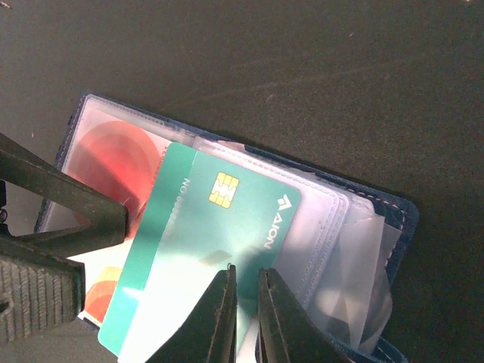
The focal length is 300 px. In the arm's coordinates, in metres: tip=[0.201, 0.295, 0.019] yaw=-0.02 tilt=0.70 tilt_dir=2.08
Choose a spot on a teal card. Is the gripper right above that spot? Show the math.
Teal card: at (219, 227)
Where the gripper would land: (250, 284)
Offset right in the picture ≈ -0.012 m
Offset up in the picture ≈ 0.018 m
Picture right, in the arm's axes = (cos(yaw), sin(yaw)) = (cos(-0.02), sin(-0.02)) = (1.000, -0.020)
Picture up, in the arm's axes = (-sin(yaw), cos(yaw)) = (0.020, 1.000)
Move = offset right × picture right + offset up × picture up = -0.012 × (1.000, -0.020) + 0.018 × (0.020, 1.000) = (-0.012, 0.018) m
Goal = tip + move = (0.201, 0.295) + (-0.012, 0.018) = (0.189, 0.313) m
Length of the move = √((-0.012)² + 0.018²) = 0.022 m
Lined up (within 0.02 m)? 0.022 ≥ 0.02, so no
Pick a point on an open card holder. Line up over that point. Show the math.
Open card holder: at (401, 215)
Where the gripper would land: (250, 284)
Offset right in the picture ≈ 0.046 m
Offset up in the picture ≈ 0.022 m
Picture right, in the arm's axes = (cos(yaw), sin(yaw)) = (cos(-0.02), sin(-0.02)) = (1.000, -0.020)
Picture up, in the arm's axes = (-sin(yaw), cos(yaw)) = (0.020, 1.000)
Move = offset right × picture right + offset up × picture up = 0.046 × (1.000, -0.020) + 0.022 × (0.020, 1.000) = (0.046, 0.021) m
Goal = tip + move = (0.201, 0.295) + (0.046, 0.021) = (0.247, 0.316) m
Length of the move = √(0.046² + 0.021²) = 0.051 m
Lined up to begin with (within 0.02 m)? 0.051 ≥ 0.02, so no
